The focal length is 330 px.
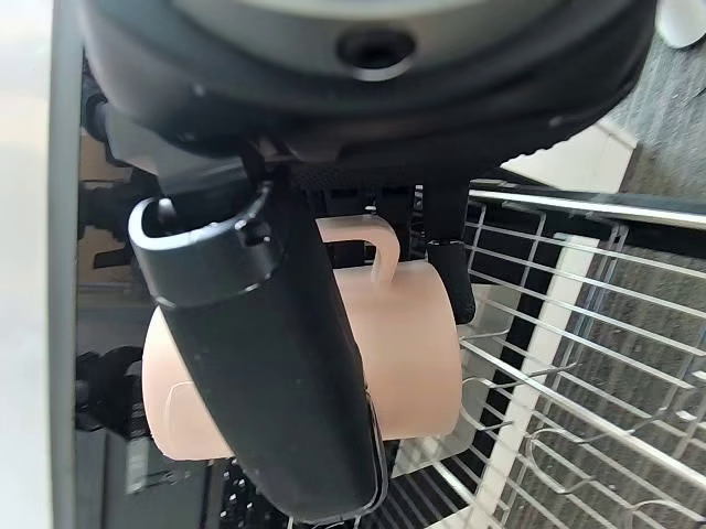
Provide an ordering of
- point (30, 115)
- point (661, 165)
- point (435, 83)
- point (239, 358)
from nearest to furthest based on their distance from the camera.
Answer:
1. point (435, 83)
2. point (239, 358)
3. point (30, 115)
4. point (661, 165)

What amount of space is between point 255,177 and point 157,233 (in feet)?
0.07

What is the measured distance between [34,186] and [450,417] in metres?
0.24

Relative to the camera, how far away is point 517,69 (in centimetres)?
4.4

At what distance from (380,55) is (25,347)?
258 millimetres

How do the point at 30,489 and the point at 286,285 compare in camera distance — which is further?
the point at 30,489

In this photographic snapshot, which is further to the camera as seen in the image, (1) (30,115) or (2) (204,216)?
(1) (30,115)

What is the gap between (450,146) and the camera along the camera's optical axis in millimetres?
57

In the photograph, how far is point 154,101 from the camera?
0.154 feet

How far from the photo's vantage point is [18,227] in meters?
0.18

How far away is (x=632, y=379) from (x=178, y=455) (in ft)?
2.21

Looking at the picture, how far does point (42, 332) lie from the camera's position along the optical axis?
0.20 metres

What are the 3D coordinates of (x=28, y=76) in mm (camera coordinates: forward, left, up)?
(166, 164, 102)

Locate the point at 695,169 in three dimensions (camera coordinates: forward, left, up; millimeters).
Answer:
(479, -499, 157)

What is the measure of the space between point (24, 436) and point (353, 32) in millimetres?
294

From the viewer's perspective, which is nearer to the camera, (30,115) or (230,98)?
(230,98)

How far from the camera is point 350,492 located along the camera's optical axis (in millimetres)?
89

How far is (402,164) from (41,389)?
0.27 m

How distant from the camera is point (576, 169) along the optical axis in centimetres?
47.4

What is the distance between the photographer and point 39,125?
0.17m

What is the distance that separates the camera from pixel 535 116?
0.05 metres

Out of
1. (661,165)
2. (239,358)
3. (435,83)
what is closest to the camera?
(435,83)

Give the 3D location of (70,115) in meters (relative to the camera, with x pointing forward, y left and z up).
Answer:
(0.187, 0.159, 0.091)
